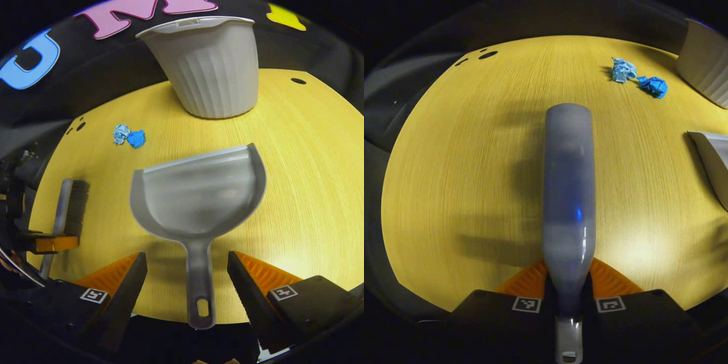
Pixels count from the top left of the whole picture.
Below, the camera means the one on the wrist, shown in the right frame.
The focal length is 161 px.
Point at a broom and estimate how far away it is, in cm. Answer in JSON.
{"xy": [569, 187], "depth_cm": 10.8}
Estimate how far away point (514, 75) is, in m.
0.207
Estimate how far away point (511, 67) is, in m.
0.216
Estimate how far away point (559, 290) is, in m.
0.092
